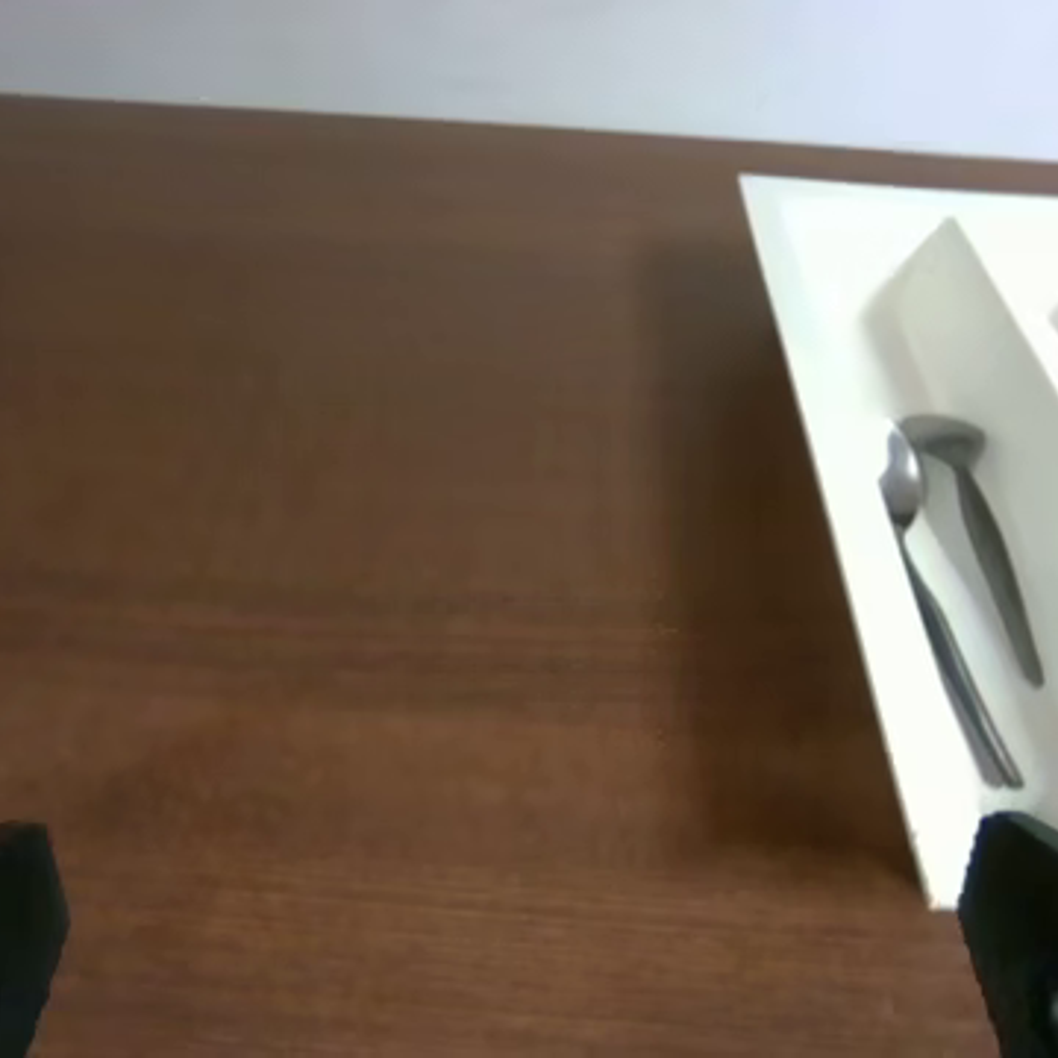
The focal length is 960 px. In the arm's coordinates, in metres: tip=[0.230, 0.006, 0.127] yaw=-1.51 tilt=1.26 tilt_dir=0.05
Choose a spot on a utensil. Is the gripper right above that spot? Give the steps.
Utensil: pixel (950, 439)
Where the gripper would land: below the picture
Error right in the picture ≈ 0.169 m
Error up in the picture ≈ 0.239 m
Picture right, in the arm's axes = (cos(yaw), sin(yaw)) = (cos(-1.51), sin(-1.51)) = (0.061, -0.998)
Picture up, in the arm's axes = (-sin(yaw), cos(yaw)) = (0.998, 0.061)
Move = error right × picture right + error up × picture up = 0.169 × (0.061, -0.998) + 0.239 × (0.998, 0.061) = (0.249, -0.154) m
Goal = tip + move = (0.230, 0.006) + (0.249, -0.154) = (0.479, -0.148) m
Distance to move = √(0.249² + (-0.154)²) = 0.293 m
Lined up (within 0.02 m)? 0.293 ≥ 0.02, so no
